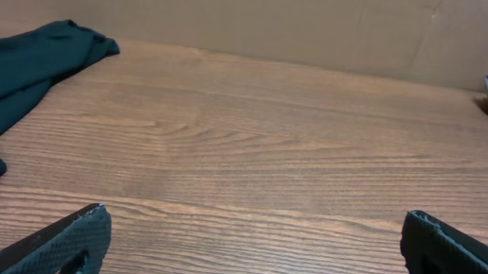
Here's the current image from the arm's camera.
Is the black garment at (x=8, y=68) less than 20 in from where the fingers end?
Yes.
